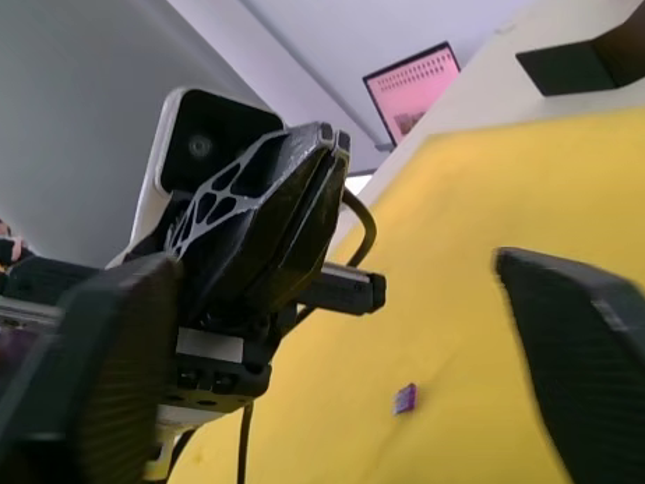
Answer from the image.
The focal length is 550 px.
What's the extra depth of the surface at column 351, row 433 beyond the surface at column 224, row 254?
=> 240 millimetres
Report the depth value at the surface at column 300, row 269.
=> 122 millimetres
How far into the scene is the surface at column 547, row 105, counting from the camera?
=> 532 millimetres
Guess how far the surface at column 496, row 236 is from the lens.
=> 407 millimetres
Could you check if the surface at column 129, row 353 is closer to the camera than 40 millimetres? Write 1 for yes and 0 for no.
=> 0
